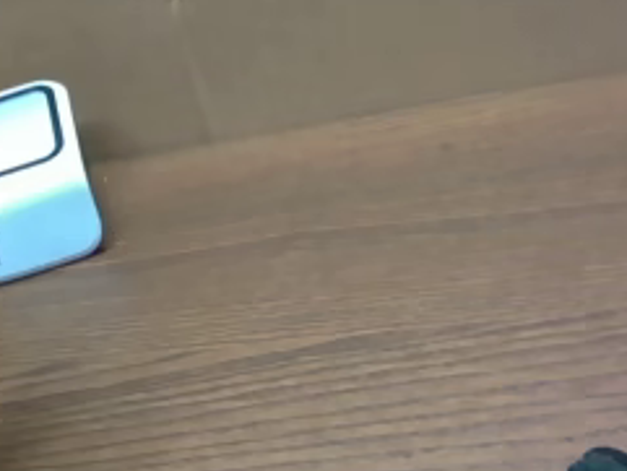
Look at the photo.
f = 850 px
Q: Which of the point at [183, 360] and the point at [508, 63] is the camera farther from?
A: The point at [508, 63].
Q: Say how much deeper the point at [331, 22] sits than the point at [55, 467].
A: 9 inches.
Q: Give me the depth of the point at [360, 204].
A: 21 inches.
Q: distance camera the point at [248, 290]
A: 18 inches.
